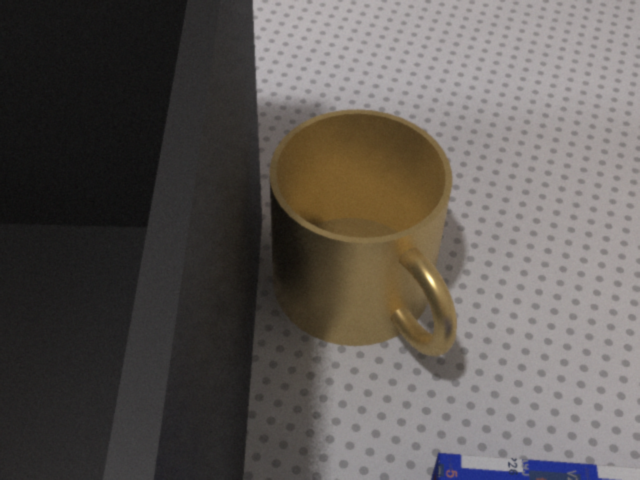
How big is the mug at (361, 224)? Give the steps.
Real span ≈ 11.3 cm
Endpoints: (358, 109), (366, 344)
Span in pixels = √((366 − 358)² + (344 − 109)²) = 235 px
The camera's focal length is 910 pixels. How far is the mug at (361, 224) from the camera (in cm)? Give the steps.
Depth = focal length × real span ÷ span in pixels = 910 × 11.3 ÷ 235 = 43.8 cm
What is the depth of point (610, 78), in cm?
57.5
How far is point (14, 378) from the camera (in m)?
0.426
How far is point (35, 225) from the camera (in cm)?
48.5
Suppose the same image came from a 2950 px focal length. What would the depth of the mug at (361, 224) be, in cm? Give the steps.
Depth = focal length × real span ÷ span in pixels = 2950 × 11.3 ÷ 235 = 141.9 cm
